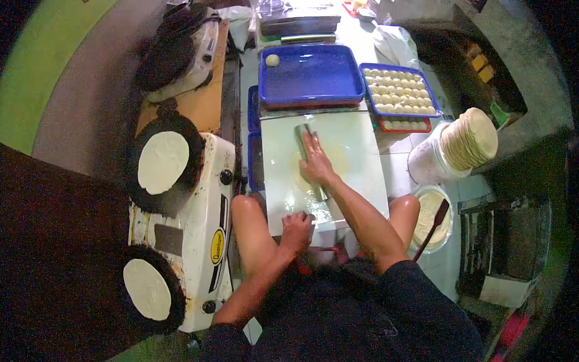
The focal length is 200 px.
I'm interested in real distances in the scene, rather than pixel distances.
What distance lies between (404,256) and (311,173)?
1.045ft

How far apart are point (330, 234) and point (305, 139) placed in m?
0.624

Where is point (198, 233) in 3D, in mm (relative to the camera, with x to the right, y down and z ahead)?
(-268, 155, 518)

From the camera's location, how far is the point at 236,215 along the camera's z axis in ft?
1.909

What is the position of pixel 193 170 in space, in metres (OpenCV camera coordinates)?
(-0.297, -0.033, 0.555)

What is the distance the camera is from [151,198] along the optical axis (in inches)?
21.14

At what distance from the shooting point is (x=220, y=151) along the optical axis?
1.932 feet

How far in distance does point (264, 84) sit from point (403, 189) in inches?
37.20

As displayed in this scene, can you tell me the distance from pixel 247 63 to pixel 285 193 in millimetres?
1122

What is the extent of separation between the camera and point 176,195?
0.541 m

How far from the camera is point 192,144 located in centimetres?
56.7

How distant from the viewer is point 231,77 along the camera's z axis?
122.4 cm

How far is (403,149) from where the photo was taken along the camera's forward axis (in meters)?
1.067

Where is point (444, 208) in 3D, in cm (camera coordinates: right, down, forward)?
(68.7, 12.3, 65.6)

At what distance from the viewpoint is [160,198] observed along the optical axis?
1.769 feet

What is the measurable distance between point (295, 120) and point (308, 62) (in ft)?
0.797

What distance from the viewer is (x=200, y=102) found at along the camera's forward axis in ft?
2.237

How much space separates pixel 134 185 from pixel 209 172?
310 millimetres
